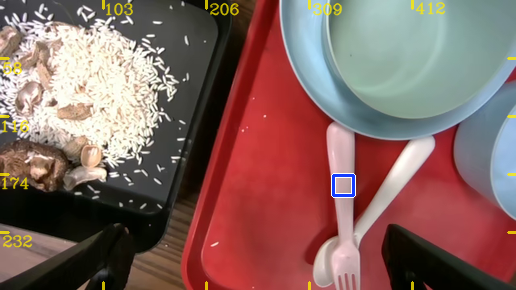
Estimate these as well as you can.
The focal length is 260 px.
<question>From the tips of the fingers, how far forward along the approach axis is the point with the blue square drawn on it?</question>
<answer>Approx. 10.5 centimetres.</answer>
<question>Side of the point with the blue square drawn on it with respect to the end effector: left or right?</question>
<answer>Right.</answer>
